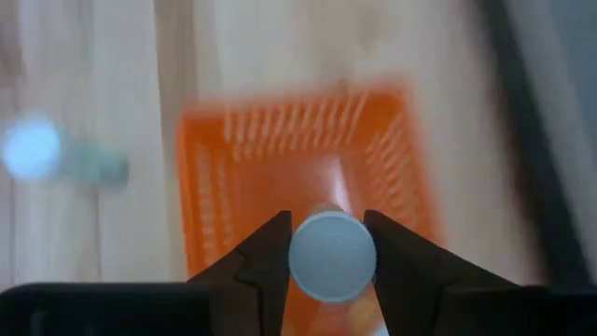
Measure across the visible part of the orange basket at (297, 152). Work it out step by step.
Real size ≈ 11.4 cm
Edge pixels: (180, 192), (420, 156)
Size in pixels = √((420 − 180)² + (192 − 156)²) = 243 px
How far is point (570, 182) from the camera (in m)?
0.19
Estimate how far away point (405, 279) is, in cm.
7.2
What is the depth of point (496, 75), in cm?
20.6
